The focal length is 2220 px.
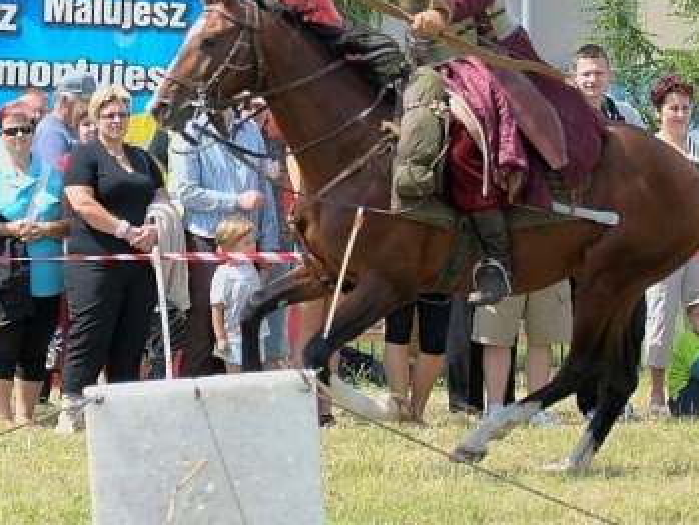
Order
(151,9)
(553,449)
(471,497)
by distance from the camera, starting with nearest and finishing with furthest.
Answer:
(471,497), (553,449), (151,9)

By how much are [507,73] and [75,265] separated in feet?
10.6

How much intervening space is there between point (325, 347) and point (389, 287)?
48 cm

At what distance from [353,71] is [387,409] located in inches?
60.1

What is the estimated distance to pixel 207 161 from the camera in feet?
41.7

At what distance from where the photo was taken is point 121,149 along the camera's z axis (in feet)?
40.4

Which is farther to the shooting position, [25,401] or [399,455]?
[25,401]

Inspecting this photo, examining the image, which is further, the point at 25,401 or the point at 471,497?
the point at 25,401

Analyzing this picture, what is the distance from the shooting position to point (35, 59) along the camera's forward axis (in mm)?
15516

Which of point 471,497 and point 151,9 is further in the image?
point 151,9

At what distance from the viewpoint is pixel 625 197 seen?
10477 mm

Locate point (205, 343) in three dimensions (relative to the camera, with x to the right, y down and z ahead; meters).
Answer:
(-0.84, 0.47, 12.89)

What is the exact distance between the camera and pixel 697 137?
13.8m

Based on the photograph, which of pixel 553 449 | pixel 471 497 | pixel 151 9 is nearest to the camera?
pixel 471 497

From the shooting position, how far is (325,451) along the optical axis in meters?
10.8

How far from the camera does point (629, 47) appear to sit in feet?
87.1

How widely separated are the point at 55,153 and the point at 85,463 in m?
3.78

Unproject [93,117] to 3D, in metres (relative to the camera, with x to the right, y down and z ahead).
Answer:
(-1.41, -0.80, 12.19)

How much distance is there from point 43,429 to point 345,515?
3.73 m

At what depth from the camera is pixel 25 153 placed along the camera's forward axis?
12.6 metres

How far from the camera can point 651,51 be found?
26.5 m

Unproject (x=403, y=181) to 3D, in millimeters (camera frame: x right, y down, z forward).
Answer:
(235, -352, 9631)

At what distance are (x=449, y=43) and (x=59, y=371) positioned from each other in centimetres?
598
